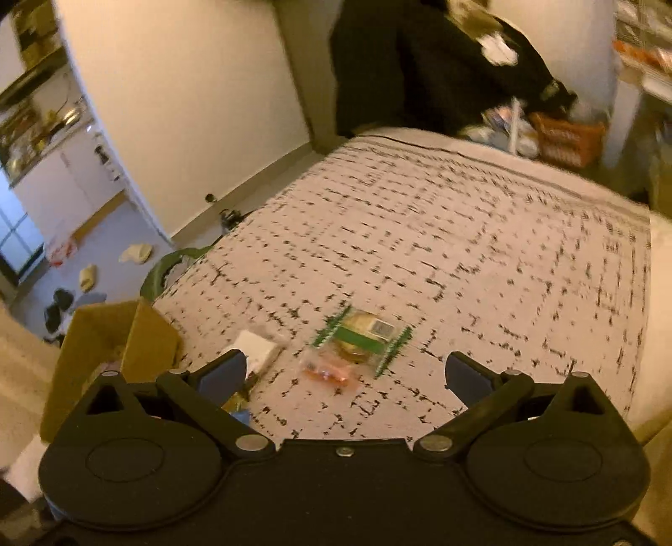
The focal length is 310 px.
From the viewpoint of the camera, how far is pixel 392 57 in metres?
0.466

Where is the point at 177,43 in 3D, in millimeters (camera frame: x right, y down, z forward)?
(-686, -956, 877)

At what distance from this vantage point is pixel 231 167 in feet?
4.489

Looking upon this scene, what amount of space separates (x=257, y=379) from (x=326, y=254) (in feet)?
0.608

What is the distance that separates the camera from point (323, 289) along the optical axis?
14.89 inches

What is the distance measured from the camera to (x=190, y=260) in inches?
48.61

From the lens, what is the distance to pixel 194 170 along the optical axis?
1237 millimetres

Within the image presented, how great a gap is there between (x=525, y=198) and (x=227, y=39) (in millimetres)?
1374

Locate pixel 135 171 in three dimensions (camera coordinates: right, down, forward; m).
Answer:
(-0.866, -0.434, 1.034)

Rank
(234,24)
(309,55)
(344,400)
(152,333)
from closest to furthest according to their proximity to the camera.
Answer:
(344,400) < (152,333) < (234,24) < (309,55)

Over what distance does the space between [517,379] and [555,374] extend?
0.213 m

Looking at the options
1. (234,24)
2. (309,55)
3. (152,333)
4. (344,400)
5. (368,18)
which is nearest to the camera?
(344,400)

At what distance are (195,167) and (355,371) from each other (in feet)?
4.279

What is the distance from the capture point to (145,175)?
3.511 feet

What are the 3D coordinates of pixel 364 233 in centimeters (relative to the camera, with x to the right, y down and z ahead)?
(2.6, -5.8, 42.2)

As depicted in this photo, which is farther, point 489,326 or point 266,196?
point 266,196

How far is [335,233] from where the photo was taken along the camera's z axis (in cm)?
43.5

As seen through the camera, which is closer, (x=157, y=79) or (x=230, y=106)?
(x=157, y=79)

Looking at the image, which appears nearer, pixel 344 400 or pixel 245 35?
pixel 344 400

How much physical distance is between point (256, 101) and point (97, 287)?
126.8 cm

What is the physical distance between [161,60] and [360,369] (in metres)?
1.350

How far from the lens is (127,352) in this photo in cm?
26.2

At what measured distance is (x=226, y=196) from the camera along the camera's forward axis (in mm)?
1391
